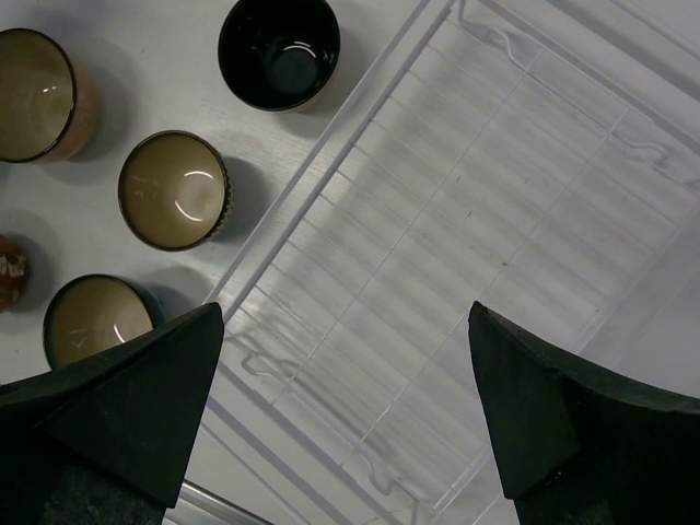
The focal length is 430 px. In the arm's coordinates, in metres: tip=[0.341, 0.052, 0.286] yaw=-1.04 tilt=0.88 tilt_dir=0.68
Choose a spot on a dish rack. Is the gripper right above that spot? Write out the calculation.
Dish rack: at (509, 177)
Spot straight below the gripper: (405, 278)
Offset right in the picture ≈ 0.096 m
Offset up in the picture ≈ 0.095 m
Picture right, in the arm's axes = (cos(yaw), sin(yaw)) = (cos(-1.04), sin(-1.04)) = (0.506, -0.862)
Picture up, in the arm's axes = (-sin(yaw), cos(yaw)) = (0.862, 0.506)
Move = offset right * picture right + offset up * picture up = 0.096 * (0.506, -0.862) + 0.095 * (0.862, 0.506) = (0.130, -0.035) m
New position = tip + move = (0.341, 0.052) + (0.130, -0.035) = (0.471, 0.017) m
Distance to move = sqrt(0.130^2 + (-0.035)^2) = 0.135 m
Lined up (within 0.02 m)? 0.135 >= 0.02, so no
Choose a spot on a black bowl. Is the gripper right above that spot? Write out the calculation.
Black bowl: at (278, 44)
Spot straight below the gripper: (405, 278)
Offset right in the picture ≈ -0.121 m
Offset up in the picture ≈ 0.228 m
Picture right, in the arm's axes = (cos(yaw), sin(yaw)) = (cos(-1.04), sin(-1.04)) = (0.506, -0.862)
Picture up, in the arm's axes = (-sin(yaw), cos(yaw)) = (0.862, 0.506)
Move = offset right * picture right + offset up * picture up = -0.121 * (0.506, -0.862) + 0.228 * (0.862, 0.506) = (0.135, 0.220) m
New position = tip + move = (0.341, 0.052) + (0.135, 0.220) = (0.476, 0.272) m
Distance to move = sqrt(0.135^2 + 0.220^2) = 0.258 m
Lined up (within 0.02 m)? 0.258 >= 0.02, so no
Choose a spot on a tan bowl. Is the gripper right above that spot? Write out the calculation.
Tan bowl: at (176, 191)
Spot straight below the gripper: (405, 278)
Offset right in the picture ≈ -0.236 m
Offset up in the picture ≈ 0.088 m
Picture right, in the arm's axes = (cos(yaw), sin(yaw)) = (cos(-1.04), sin(-1.04)) = (0.506, -0.862)
Picture up, in the arm's axes = (-sin(yaw), cos(yaw)) = (0.862, 0.506)
Move = offset right * picture right + offset up * picture up = -0.236 * (0.506, -0.862) + 0.088 * (0.862, 0.506) = (-0.044, 0.248) m
New position = tip + move = (0.341, 0.052) + (-0.044, 0.248) = (0.297, 0.300) m
Distance to move = sqrt((-0.044)^2 + 0.248^2) = 0.252 m
Lined up (within 0.02 m)? 0.252 >= 0.02, so no
